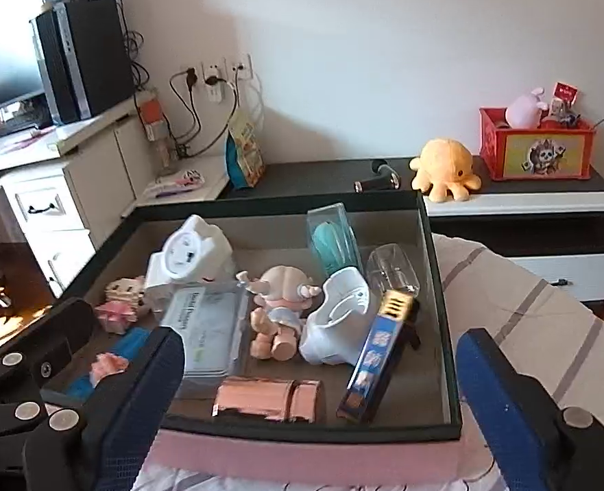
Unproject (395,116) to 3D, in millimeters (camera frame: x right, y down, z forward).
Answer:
(295, -409, 1278)

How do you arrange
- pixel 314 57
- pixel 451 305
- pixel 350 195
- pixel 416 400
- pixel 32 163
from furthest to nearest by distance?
1. pixel 314 57
2. pixel 32 163
3. pixel 350 195
4. pixel 451 305
5. pixel 416 400

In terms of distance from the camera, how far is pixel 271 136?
4.556 ft

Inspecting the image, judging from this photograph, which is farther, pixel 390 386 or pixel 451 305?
pixel 451 305

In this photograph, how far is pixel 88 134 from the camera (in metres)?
1.04

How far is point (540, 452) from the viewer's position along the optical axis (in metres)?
0.07

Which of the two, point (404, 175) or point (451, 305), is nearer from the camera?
point (451, 305)

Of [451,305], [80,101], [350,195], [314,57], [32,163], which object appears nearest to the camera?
[451,305]

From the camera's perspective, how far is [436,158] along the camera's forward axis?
1.05m

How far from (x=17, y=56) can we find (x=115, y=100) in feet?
1.75

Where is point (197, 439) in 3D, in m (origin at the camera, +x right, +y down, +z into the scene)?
(-0.053, 0.098, 0.192)

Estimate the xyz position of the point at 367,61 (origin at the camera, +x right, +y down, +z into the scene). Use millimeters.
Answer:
(200, -564, 1203)

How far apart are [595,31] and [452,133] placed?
62.6 centimetres

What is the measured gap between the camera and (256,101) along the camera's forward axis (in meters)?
1.33

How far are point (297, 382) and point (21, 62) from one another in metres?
1.63

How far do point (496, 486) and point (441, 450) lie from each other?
5.1 cm

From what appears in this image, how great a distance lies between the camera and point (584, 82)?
108.2 centimetres

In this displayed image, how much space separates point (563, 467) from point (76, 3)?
53.63 inches

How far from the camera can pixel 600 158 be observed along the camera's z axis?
1.20 m

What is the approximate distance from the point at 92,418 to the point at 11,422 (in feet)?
0.08

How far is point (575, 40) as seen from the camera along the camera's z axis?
1019 millimetres

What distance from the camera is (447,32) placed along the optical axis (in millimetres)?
1108

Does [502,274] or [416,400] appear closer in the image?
[416,400]
